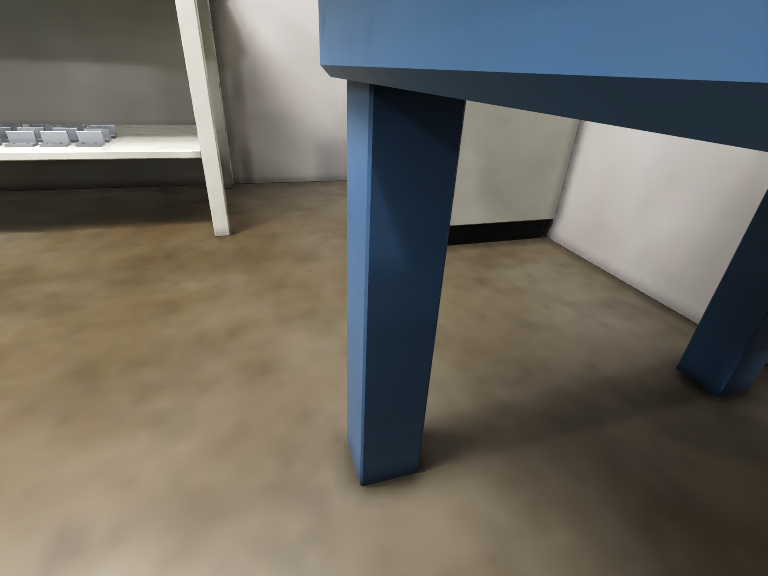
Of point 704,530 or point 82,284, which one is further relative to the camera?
point 82,284

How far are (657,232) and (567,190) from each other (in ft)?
1.199

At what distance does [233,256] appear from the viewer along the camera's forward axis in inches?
48.56

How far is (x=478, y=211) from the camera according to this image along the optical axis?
133.3cm

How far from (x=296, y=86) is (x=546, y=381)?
5.556ft

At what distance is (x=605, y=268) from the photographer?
125.4cm

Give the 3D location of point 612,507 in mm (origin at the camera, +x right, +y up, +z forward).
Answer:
(324, -311, 564)

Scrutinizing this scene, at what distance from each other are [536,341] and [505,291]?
233 mm

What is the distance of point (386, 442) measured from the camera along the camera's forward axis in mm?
541

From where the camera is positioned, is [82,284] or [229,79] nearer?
[82,284]

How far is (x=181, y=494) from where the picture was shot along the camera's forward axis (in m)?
0.553

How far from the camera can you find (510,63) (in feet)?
0.368

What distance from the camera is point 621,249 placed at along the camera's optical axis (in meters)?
1.191

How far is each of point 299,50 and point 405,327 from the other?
5.793ft

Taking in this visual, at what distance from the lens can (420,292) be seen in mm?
438

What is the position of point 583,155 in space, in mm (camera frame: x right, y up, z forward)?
(646, 429, 1290)

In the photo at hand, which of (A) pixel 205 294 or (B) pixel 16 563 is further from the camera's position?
(A) pixel 205 294

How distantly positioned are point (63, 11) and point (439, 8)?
6.704 feet

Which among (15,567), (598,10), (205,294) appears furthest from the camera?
(205,294)

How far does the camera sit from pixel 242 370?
780 millimetres

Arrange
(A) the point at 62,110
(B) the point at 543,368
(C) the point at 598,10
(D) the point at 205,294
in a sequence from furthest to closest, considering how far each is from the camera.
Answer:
1. (A) the point at 62,110
2. (D) the point at 205,294
3. (B) the point at 543,368
4. (C) the point at 598,10

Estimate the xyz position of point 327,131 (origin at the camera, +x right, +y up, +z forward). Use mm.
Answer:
(-279, 774, 1970)

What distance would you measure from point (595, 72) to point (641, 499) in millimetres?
688
